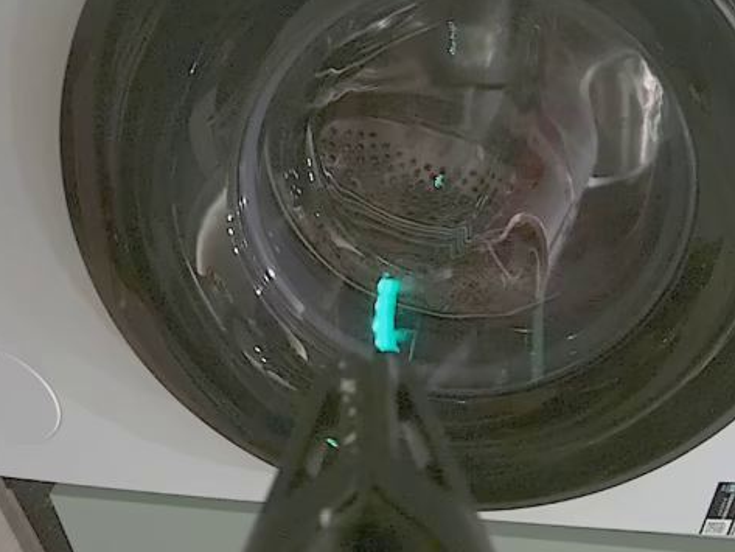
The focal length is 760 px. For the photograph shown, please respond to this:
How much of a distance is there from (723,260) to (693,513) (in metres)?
0.257

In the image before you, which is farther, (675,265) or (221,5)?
(675,265)

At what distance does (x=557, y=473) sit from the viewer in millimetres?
561

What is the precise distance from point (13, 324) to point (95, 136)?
0.225 m

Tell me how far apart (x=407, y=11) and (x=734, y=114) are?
0.640 feet

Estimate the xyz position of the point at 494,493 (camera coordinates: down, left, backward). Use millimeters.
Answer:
(167, -98, -581)

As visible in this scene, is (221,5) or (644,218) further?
(644,218)

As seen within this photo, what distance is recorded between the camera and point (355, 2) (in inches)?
17.51

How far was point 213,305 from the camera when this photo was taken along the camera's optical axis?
538 millimetres

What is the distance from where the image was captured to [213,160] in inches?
19.32

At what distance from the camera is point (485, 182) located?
51.0 centimetres

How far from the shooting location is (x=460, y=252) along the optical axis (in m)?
0.540

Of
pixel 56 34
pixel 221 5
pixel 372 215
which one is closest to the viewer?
pixel 221 5

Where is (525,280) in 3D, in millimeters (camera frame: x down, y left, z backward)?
(4, -113, -540)

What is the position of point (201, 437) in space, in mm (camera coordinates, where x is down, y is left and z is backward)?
(138, 141, -651)

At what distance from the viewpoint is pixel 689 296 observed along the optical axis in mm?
489

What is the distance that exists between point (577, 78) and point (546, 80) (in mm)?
18

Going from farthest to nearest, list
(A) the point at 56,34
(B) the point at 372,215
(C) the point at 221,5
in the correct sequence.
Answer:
(B) the point at 372,215 > (A) the point at 56,34 > (C) the point at 221,5

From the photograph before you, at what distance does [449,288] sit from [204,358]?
0.186 metres

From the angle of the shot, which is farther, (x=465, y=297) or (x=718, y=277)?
(x=465, y=297)

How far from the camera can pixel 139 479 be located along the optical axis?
27.68 inches

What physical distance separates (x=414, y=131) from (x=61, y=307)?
0.308 m

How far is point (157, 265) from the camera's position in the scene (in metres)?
0.520
